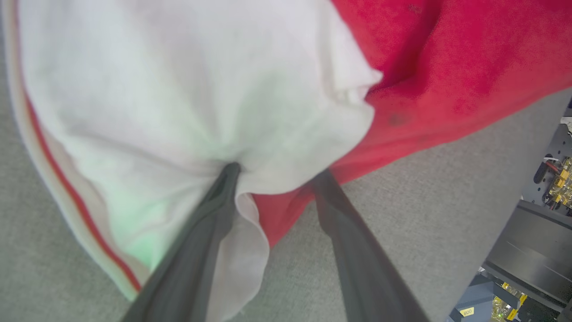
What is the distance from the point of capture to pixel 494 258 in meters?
0.27

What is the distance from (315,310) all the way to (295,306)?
12mm

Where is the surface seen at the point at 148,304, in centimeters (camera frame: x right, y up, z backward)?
(-3.3, -3.7, -5.2)

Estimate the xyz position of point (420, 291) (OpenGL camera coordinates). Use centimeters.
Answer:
(8.1, -8.2, -12.7)

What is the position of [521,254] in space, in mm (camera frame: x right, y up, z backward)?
(291, -123, -250)

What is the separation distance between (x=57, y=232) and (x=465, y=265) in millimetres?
214

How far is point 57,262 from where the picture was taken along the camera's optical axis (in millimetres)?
86

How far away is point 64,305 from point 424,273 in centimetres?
18.4

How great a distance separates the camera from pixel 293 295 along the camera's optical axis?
0.356 ft

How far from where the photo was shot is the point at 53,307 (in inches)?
3.53

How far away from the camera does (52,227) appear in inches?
3.26

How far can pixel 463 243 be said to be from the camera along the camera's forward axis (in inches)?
4.99

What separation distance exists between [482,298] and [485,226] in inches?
11.38

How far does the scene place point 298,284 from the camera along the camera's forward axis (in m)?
0.11

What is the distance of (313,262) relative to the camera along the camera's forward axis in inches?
4.20

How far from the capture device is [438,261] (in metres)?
0.13
